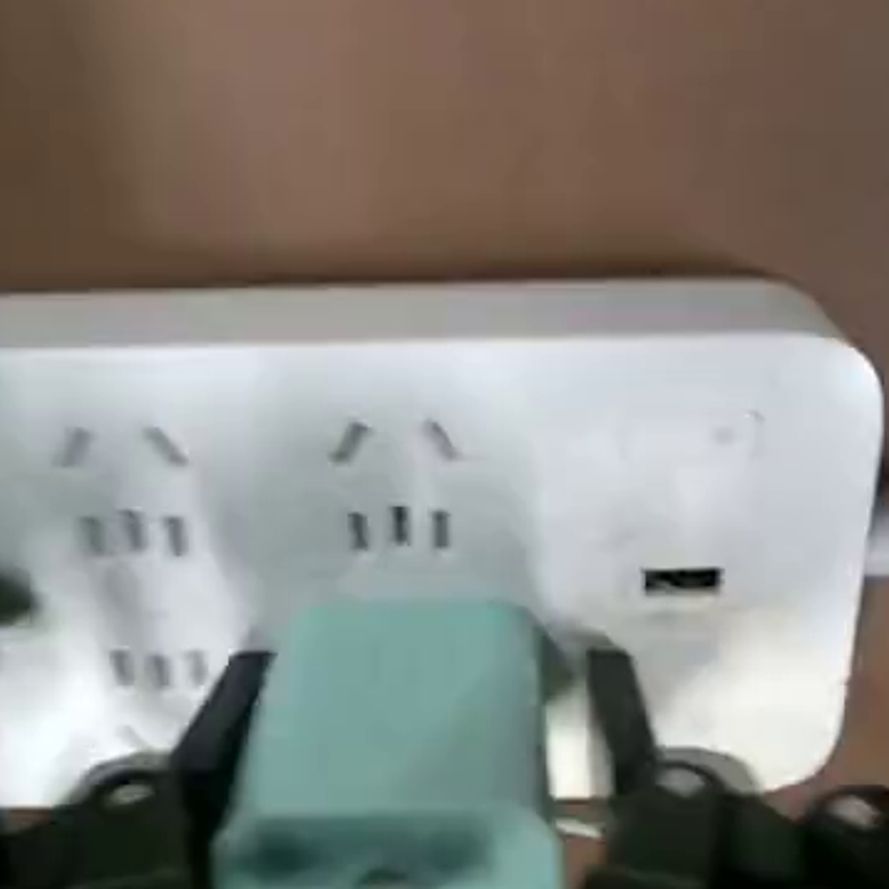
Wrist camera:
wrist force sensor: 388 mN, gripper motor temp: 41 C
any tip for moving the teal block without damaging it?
hold its sides, move straight, don't twist

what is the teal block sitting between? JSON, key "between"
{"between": "the two dark gripper fingers"}

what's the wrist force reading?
388 mN

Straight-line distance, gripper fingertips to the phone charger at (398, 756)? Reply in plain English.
3.9 cm, roughly.

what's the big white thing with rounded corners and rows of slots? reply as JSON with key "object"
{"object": "power strip"}

